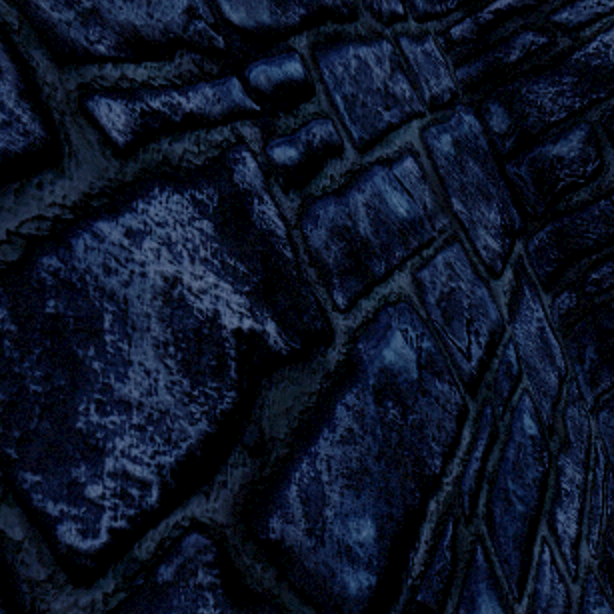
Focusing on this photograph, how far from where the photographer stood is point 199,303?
143 centimetres

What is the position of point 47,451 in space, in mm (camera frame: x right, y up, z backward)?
(-425, -238, -1001)

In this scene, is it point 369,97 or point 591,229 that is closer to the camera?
point 369,97

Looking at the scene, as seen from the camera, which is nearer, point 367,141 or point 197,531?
point 197,531

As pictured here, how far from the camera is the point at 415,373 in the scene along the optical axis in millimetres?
2197

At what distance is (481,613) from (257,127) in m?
1.67

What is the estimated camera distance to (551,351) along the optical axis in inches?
146

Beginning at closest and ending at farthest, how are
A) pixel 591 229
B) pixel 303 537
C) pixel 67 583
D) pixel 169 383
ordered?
pixel 67 583, pixel 169 383, pixel 303 537, pixel 591 229

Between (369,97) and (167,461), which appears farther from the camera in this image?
(369,97)

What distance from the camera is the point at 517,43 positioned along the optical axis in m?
4.04

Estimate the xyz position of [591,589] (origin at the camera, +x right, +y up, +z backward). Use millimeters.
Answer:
(1364, -1369, -3002)

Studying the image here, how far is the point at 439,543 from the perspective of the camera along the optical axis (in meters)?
1.95

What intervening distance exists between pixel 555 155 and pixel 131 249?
348cm

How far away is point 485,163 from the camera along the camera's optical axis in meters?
3.75

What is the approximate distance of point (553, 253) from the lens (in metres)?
4.17

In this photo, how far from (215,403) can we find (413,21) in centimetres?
273

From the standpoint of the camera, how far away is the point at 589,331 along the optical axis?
14.0 ft

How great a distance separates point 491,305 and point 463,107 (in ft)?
4.10

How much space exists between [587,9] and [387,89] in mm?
1768

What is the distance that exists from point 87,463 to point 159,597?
274 mm

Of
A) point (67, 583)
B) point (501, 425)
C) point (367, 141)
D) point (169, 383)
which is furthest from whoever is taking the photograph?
point (501, 425)

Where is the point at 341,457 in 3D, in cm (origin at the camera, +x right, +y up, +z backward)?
(9, -41, -167)

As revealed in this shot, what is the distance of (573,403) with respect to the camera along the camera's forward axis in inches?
148
